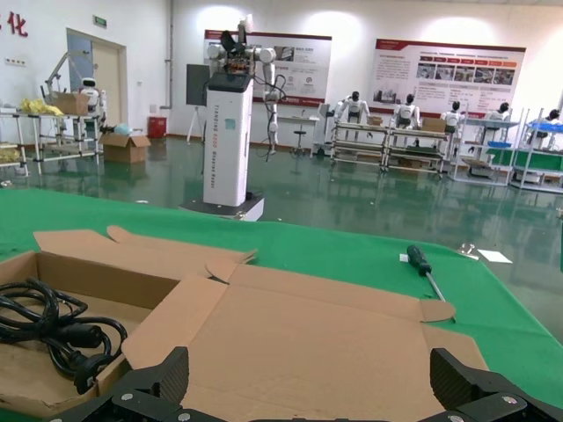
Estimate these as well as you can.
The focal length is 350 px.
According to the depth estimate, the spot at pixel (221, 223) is 80cm from the camera.
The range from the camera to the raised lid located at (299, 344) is 37cm.
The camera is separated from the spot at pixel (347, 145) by 613cm.
